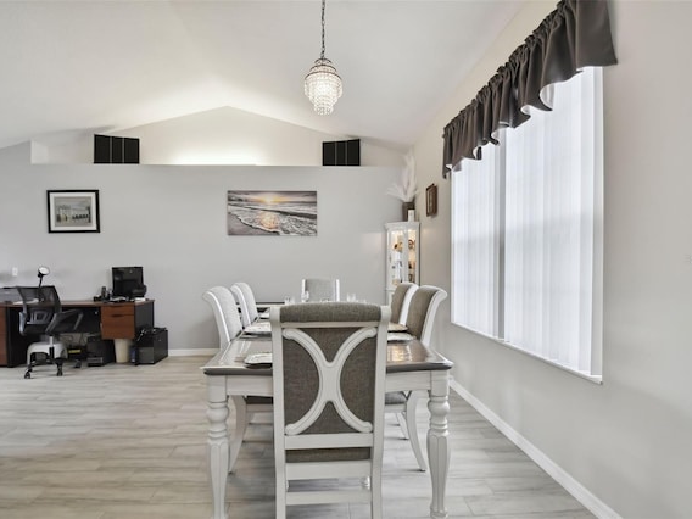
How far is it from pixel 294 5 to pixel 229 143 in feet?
9.48

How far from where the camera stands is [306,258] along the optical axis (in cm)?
529

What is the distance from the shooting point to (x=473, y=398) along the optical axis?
3198mm

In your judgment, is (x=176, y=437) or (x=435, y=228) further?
(x=435, y=228)

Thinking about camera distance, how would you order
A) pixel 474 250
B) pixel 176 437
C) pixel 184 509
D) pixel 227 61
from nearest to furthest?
pixel 184 509 < pixel 176 437 < pixel 474 250 < pixel 227 61

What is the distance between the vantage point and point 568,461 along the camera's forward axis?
198 cm

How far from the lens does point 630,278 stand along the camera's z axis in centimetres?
159

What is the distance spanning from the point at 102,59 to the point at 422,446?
14.8ft

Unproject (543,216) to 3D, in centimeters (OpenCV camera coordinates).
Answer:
(116, -25, 219)

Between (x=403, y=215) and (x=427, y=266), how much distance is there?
3.16 ft

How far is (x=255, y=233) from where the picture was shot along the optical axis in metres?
5.25

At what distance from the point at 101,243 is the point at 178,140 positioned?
180 cm

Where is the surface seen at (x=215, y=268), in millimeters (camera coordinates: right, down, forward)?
(-1854, 129, 5202)

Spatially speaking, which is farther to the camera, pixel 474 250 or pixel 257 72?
pixel 257 72

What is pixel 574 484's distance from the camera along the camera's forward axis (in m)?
1.93

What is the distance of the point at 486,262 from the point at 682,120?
5.74 ft

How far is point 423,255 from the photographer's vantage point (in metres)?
4.70

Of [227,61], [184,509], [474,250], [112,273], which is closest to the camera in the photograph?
[184,509]

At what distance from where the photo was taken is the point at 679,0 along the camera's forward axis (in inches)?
53.8

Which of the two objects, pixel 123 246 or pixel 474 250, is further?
pixel 123 246

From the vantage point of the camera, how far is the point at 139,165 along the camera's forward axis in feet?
16.8

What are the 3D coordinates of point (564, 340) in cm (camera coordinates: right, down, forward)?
(116, 43, 200)

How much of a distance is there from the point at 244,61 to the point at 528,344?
3799 millimetres
